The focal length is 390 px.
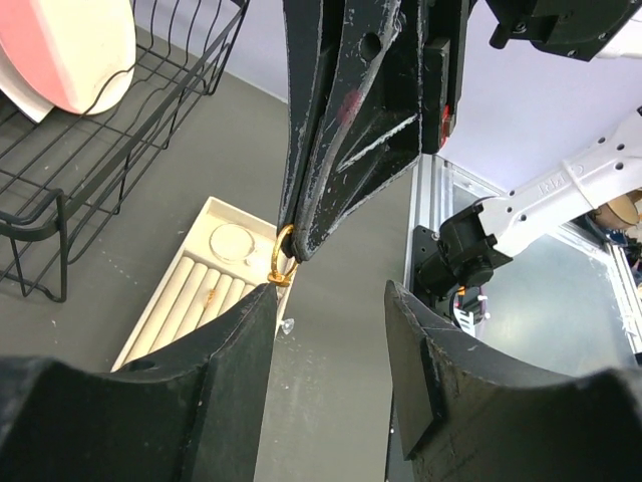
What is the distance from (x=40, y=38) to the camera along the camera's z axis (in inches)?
16.54

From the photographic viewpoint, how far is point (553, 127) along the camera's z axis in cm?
71.2

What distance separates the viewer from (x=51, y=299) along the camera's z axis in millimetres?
374

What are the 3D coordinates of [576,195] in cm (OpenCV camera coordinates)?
(26.4, -4.9, 41.0)

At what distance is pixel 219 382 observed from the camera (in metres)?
0.076

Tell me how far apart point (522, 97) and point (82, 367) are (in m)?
0.749

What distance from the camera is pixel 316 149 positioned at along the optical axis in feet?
0.480

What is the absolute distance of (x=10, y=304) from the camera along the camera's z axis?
36.2 centimetres

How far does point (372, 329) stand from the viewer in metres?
0.522

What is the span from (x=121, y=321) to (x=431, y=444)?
0.393 metres

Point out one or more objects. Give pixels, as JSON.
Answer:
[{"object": "gold ring", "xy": [284, 257]}, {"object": "thin hoop", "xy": [212, 242]}]

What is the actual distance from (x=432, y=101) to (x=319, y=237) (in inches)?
2.99

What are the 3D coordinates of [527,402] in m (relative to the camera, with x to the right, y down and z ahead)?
(0.023, 0.019, 0.045)

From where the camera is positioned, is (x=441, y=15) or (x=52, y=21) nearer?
(x=441, y=15)

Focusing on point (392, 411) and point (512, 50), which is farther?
point (512, 50)

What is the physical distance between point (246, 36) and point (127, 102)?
25.5cm

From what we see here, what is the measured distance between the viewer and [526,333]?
25.37 inches

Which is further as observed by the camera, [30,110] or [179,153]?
[179,153]
